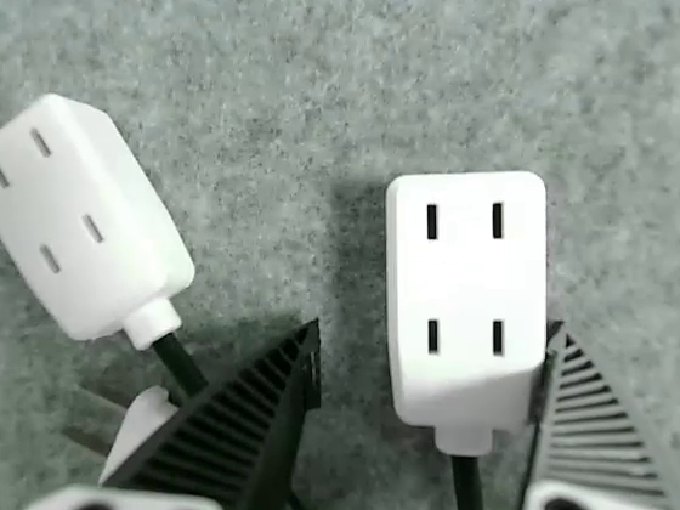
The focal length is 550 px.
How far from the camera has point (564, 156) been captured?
112 millimetres

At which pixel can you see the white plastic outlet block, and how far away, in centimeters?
[465,298], 10.0 centimeters

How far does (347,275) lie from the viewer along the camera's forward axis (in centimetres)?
12.1

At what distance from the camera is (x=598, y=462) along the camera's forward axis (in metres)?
0.08

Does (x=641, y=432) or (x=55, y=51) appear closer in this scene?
(x=641, y=432)

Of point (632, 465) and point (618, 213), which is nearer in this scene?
point (632, 465)

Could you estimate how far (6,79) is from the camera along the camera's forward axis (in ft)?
0.43

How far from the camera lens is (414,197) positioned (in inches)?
3.97

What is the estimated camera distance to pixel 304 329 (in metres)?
0.12

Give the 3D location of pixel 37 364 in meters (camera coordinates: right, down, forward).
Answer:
(-0.073, 0.026, 0.134)

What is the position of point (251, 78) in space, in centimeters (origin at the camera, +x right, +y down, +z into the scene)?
(-2.0, -3.9, 12.3)

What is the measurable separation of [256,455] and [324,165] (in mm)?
61

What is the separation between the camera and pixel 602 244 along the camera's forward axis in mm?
111

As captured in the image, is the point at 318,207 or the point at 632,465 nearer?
the point at 632,465

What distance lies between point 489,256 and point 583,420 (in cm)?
3.1

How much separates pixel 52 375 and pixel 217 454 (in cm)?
6.5

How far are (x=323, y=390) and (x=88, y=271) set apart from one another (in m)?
0.06

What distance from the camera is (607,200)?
11.1 centimetres
